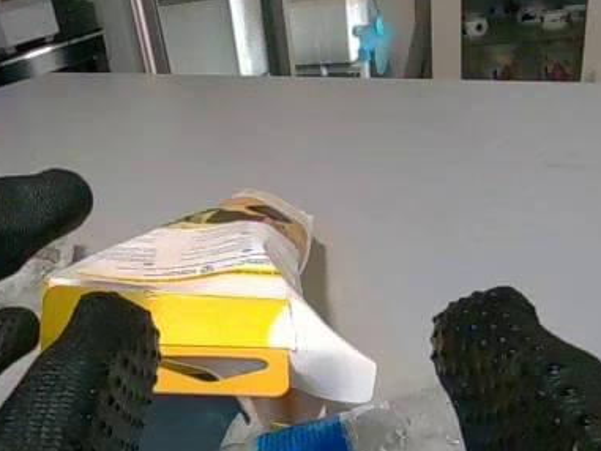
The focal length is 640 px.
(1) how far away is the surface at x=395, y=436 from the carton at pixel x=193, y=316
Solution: Approx. 75 mm.
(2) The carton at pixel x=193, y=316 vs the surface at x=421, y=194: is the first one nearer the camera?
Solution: Yep.
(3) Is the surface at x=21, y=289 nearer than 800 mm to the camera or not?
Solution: Yep.
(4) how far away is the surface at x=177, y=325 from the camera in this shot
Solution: Approx. 198 mm.
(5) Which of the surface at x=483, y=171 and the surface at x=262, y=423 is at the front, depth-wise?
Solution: The surface at x=262, y=423.
